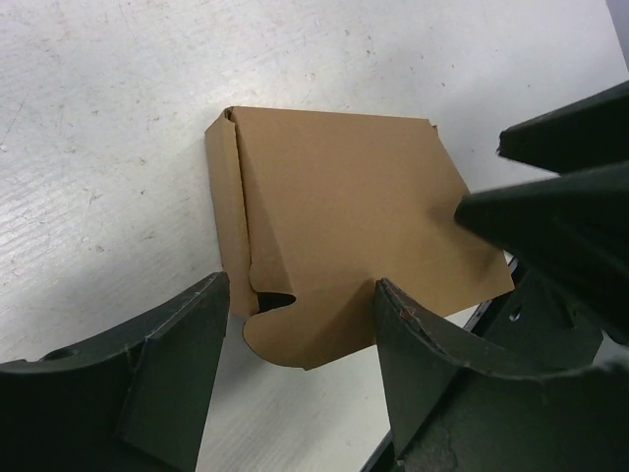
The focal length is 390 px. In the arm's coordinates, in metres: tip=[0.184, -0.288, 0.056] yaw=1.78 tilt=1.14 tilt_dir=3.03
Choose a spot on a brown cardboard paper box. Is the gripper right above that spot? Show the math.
Brown cardboard paper box: at (335, 202)
Spot straight below the gripper: (299, 284)
Error right in the picture ≈ 0.015 m
Error up in the picture ≈ 0.035 m
Picture right, in the arm's axes = (cos(yaw), sin(yaw)) = (cos(1.78), sin(1.78)) = (-0.208, 0.978)
Picture up, in the arm's axes = (-sin(yaw), cos(yaw)) = (-0.978, -0.208)
Move = error right × picture right + error up × picture up = 0.015 × (-0.208, 0.978) + 0.035 × (-0.978, -0.208) = (-0.037, 0.007) m
Target = tip + move = (0.184, -0.288) + (-0.037, 0.007) = (0.147, -0.281) m
Distance to move = √((-0.037)² + 0.007²) = 0.038 m
Lined up (within 0.02 m)? 0.038 ≥ 0.02, so no
